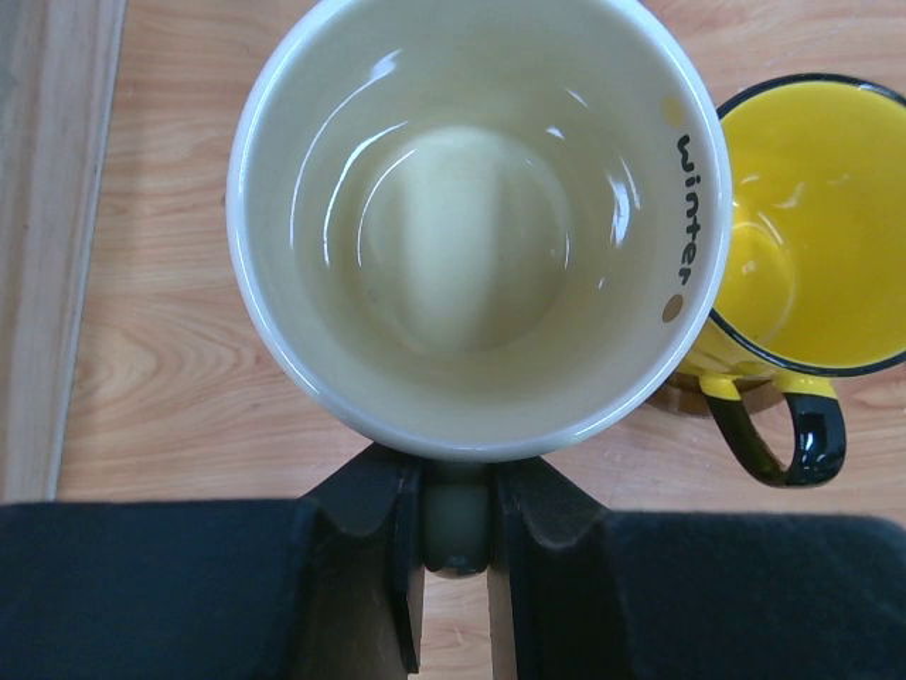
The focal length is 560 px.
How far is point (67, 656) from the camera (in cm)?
2.8
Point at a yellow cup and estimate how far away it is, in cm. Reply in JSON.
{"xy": [814, 241], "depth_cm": 21.3}
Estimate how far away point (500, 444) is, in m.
0.089
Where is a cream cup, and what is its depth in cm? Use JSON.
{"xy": [474, 227], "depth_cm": 13.0}
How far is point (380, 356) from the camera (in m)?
0.116
